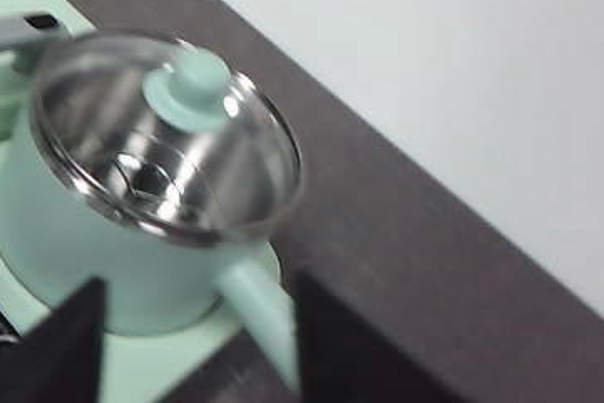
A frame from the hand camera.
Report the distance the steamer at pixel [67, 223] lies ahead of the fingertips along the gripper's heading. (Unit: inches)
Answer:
8.6
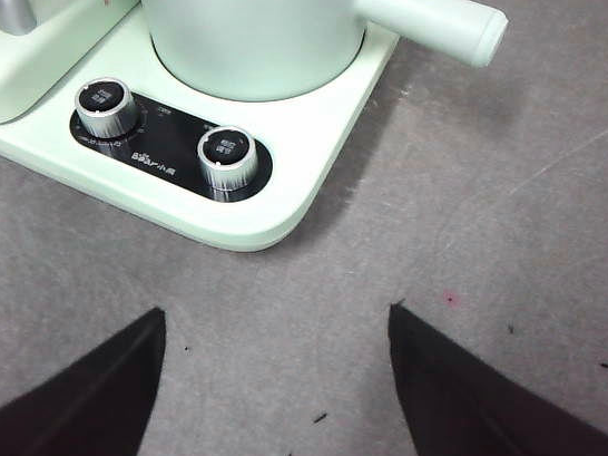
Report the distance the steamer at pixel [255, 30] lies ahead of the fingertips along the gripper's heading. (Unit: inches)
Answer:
7.5
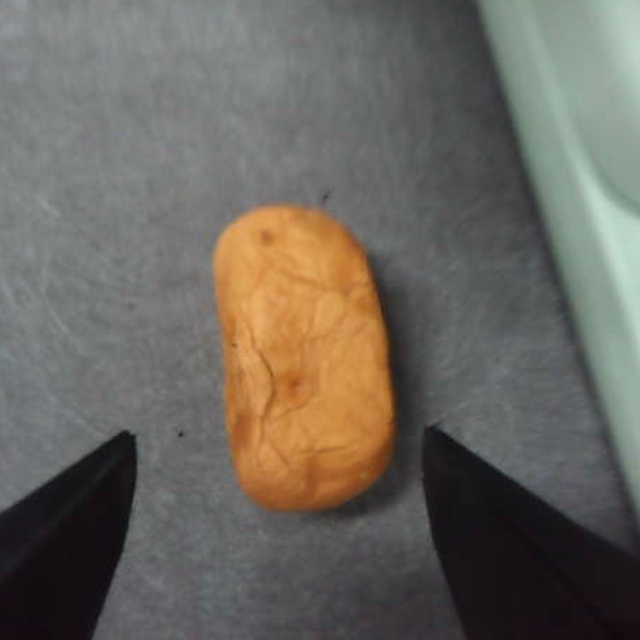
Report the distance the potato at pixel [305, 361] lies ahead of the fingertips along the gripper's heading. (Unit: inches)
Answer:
2.1
